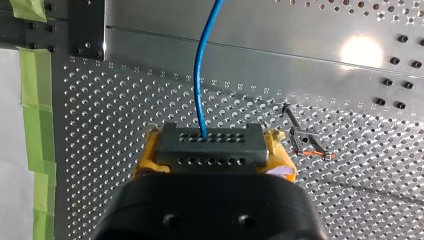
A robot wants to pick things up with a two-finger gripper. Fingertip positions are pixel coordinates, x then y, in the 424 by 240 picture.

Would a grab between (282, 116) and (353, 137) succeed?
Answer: No

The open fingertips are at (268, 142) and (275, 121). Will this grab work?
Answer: No

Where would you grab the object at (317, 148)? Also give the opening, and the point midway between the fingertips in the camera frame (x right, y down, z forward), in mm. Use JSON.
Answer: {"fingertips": [[302, 154], [315, 120]], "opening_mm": 45, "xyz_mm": [118, 17, 363]}

